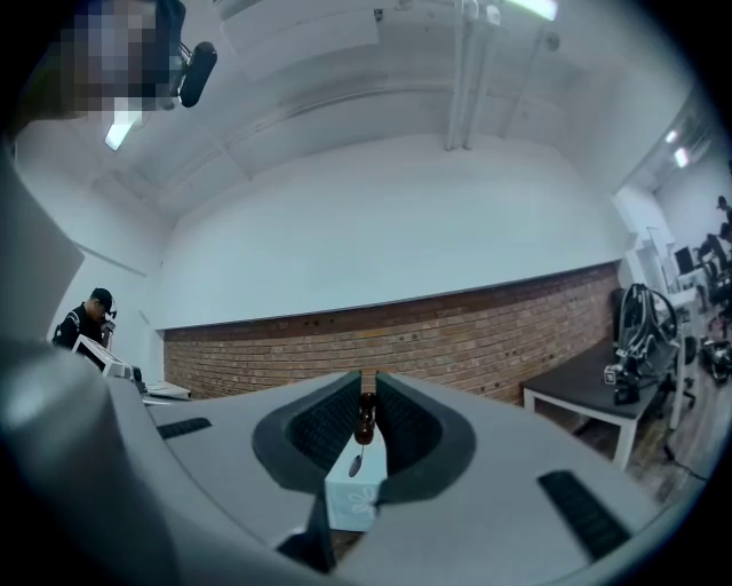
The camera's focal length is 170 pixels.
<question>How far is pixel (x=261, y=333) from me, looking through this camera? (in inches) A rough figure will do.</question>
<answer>47 in</answer>
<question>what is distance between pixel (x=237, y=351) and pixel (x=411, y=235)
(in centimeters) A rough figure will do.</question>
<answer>162 cm</answer>
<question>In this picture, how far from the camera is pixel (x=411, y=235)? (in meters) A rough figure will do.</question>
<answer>1.06 m</answer>
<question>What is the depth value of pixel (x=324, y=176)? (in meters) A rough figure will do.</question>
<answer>1.33 m</answer>
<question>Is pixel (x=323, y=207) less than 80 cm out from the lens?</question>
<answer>no</answer>
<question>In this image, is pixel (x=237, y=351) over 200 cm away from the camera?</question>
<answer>no</answer>
